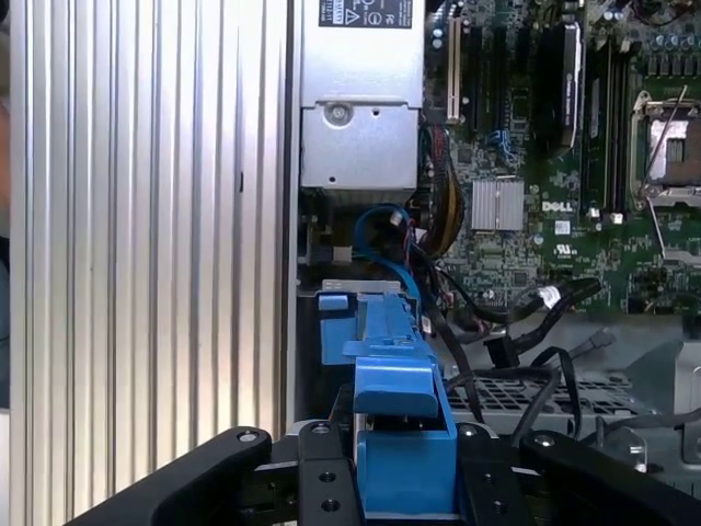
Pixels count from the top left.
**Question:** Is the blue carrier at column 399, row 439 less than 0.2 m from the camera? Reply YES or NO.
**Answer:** YES.

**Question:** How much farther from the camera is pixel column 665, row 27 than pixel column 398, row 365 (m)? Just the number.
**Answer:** 0.248

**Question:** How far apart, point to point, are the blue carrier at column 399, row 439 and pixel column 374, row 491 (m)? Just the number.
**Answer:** 0.013

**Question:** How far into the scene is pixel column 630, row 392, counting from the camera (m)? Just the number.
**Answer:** 0.343

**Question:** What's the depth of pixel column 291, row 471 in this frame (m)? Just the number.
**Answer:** 0.102

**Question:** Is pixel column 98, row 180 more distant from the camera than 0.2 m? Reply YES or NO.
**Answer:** YES.

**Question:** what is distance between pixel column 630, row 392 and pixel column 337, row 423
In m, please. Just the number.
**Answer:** 0.325

